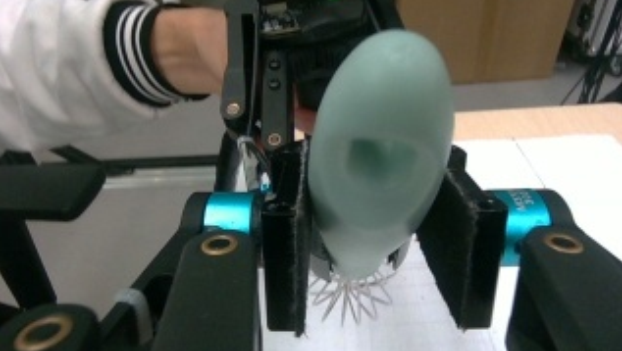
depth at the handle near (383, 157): 74 millimetres
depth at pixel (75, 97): 323 millimetres
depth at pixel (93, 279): 1277 millimetres
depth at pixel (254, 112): 168 millimetres
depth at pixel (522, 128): 614 millimetres
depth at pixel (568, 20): 1990 millimetres
